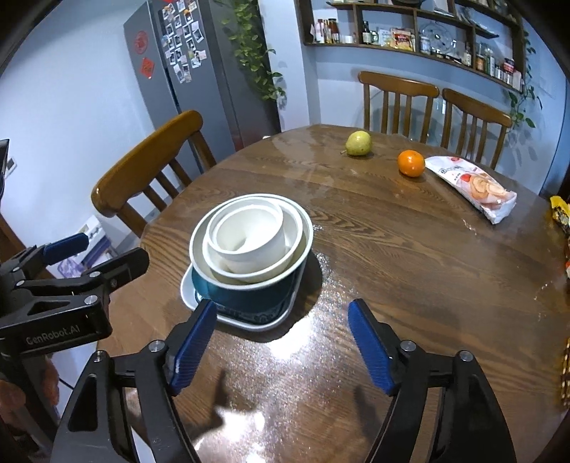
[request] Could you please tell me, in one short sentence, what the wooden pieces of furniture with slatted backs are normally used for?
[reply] They are normally used for sitting on.
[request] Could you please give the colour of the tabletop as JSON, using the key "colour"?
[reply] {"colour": "brown"}
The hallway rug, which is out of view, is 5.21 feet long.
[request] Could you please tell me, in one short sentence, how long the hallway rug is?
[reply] The hallway rug is 5.21 feet long.
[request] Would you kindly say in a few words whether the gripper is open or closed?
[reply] It is open.
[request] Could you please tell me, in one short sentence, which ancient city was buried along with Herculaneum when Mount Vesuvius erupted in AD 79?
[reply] The city of Pompeii was buried in that eruption.
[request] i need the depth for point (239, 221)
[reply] 10.2 inches
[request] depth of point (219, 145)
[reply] 48.1 inches
